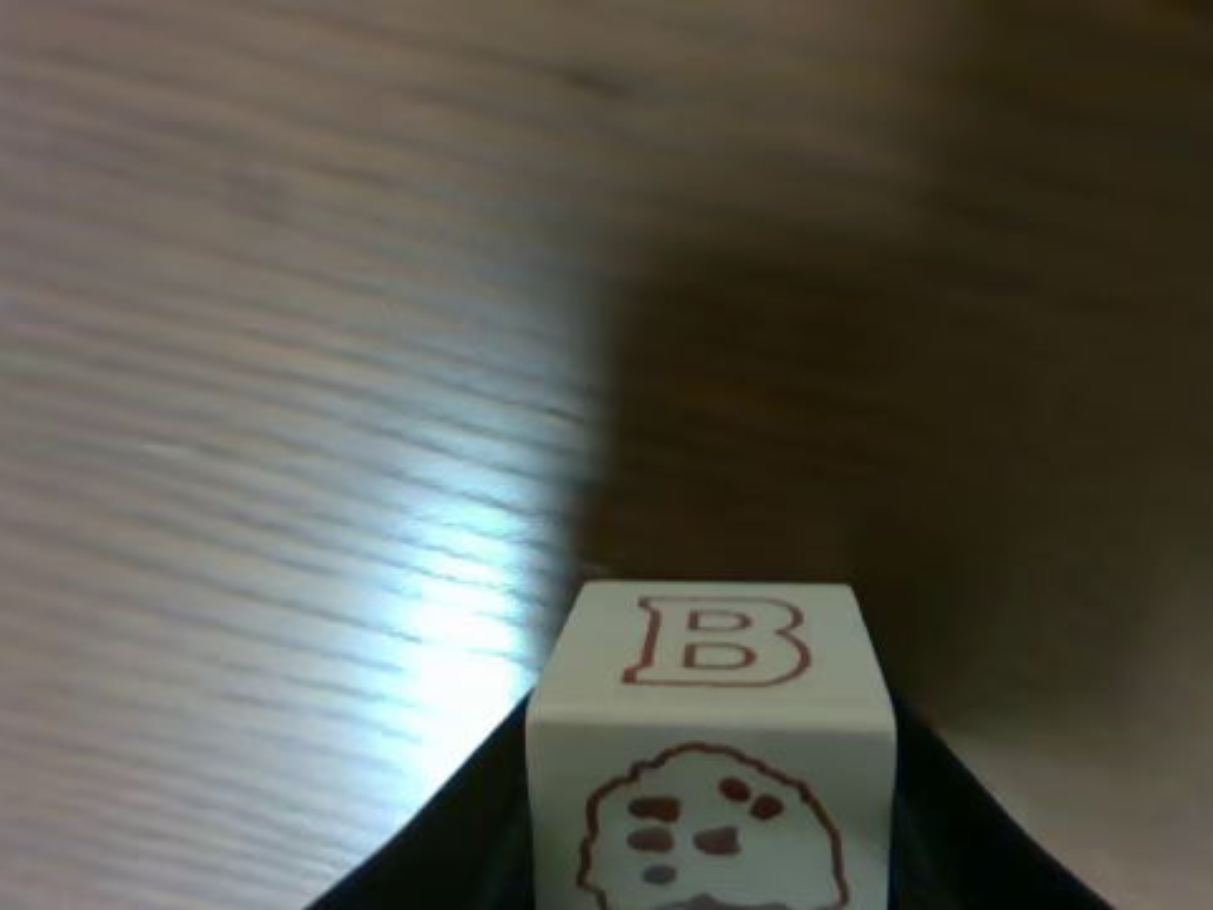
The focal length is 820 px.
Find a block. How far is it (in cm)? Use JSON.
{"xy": [708, 716], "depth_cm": 6.8}
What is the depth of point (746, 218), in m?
0.085
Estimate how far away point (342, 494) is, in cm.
9.3
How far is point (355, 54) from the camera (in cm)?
8.3
